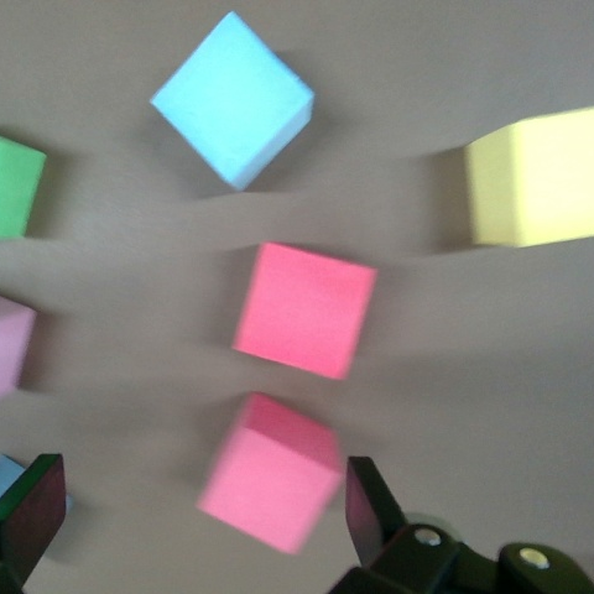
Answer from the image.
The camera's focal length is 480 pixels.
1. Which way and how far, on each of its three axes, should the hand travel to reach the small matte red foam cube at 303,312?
0.046 metres to the right, then 0.049 metres up, then 0.095 metres forward.
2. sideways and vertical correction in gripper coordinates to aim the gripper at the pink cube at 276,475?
0.034 metres to the right, then 0.046 metres down.
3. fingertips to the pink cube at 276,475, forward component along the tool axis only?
Approx. 0.105 metres.
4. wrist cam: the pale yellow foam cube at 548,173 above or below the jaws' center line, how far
0.117 metres up.
